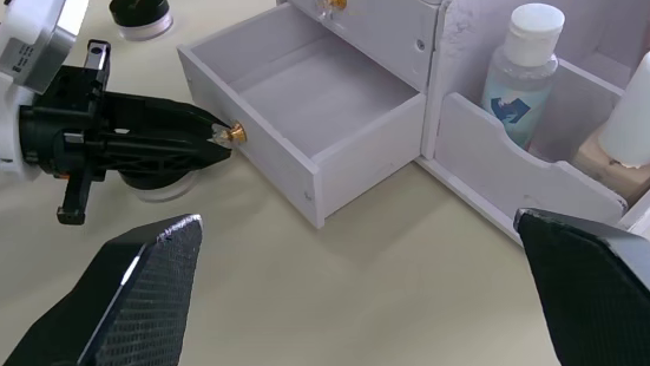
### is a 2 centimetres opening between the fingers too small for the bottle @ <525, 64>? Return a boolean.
True

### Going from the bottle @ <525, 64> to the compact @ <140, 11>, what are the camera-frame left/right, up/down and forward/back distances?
Left 25.8 centimetres; up 10.4 centimetres; forward 20.2 centimetres

